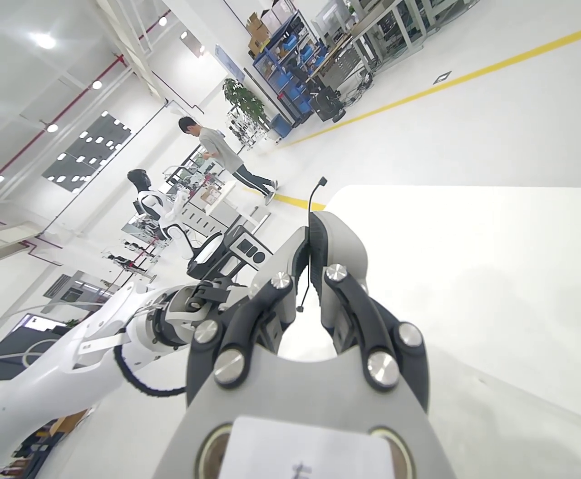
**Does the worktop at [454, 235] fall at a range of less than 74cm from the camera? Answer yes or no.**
yes

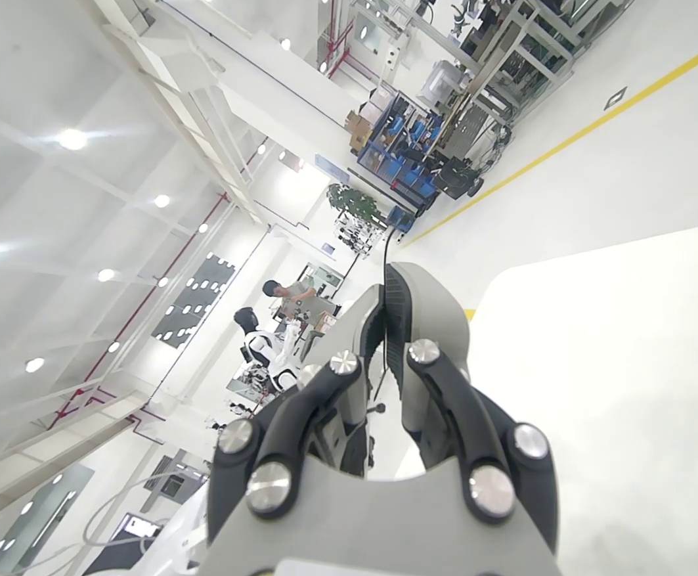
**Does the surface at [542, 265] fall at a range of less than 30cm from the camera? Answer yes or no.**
no

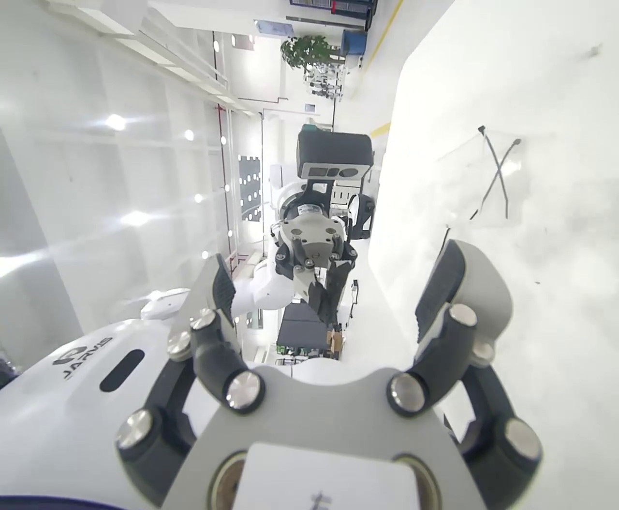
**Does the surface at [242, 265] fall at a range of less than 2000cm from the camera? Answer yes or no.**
yes

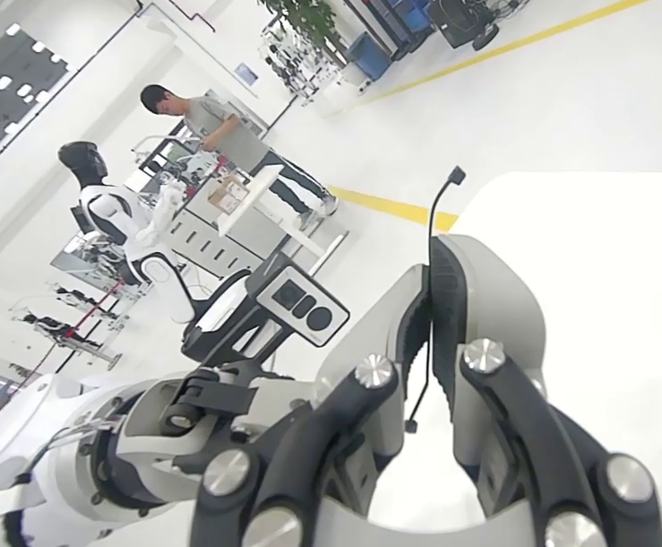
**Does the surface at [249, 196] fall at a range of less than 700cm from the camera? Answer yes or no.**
yes

